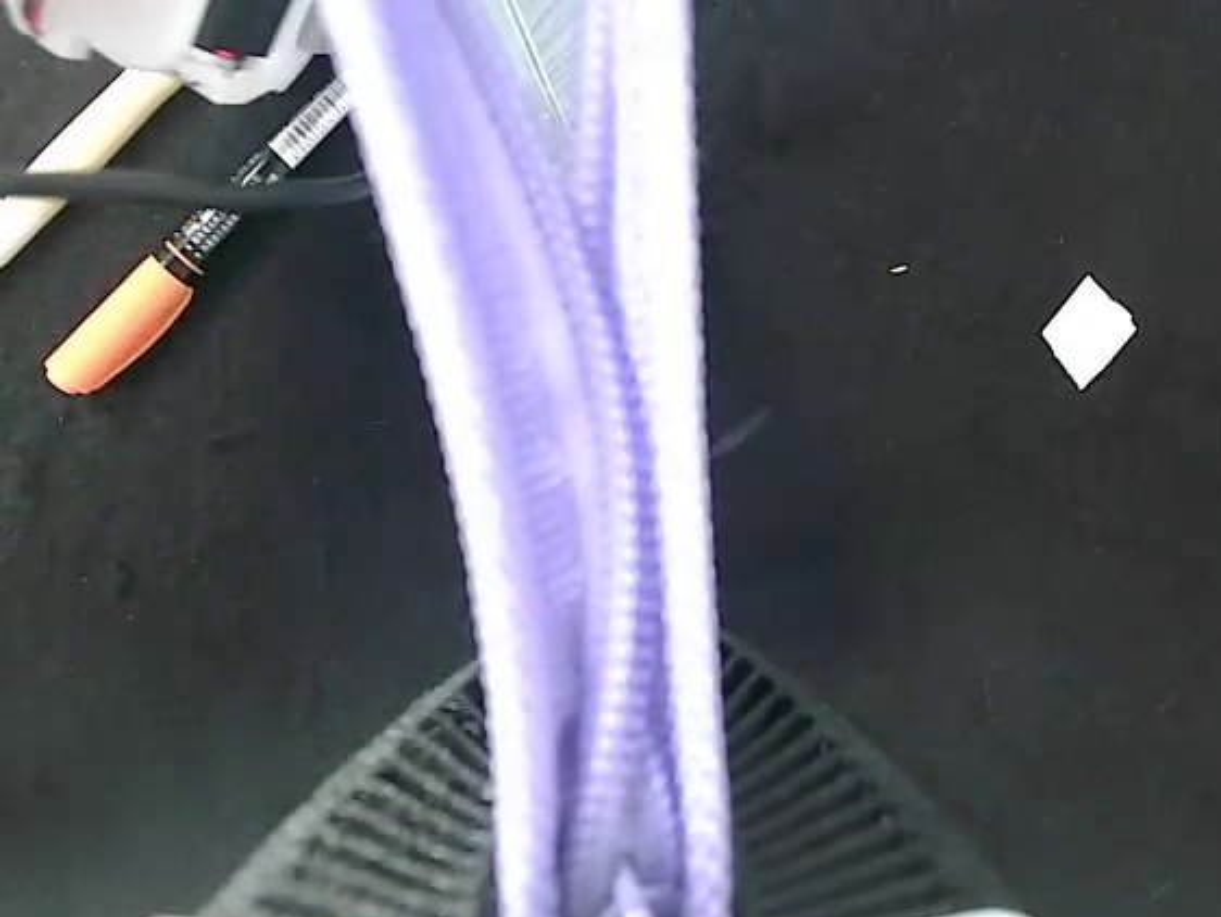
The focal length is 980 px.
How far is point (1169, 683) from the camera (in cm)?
28.2
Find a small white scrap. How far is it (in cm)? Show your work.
Position in the image: (1087, 333)
Opposite edges: (1058, 363), (1114, 300)
Size in pixels = √((1114 − 1058)² + (363 − 300)²) = 84 px
Real size ≈ 2.3 cm
Depth = focal length × real size ÷ size in pixels = 980 × 2.3 ÷ 84 = 26.8 cm
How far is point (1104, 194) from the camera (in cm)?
27.1
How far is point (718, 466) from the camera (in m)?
0.270
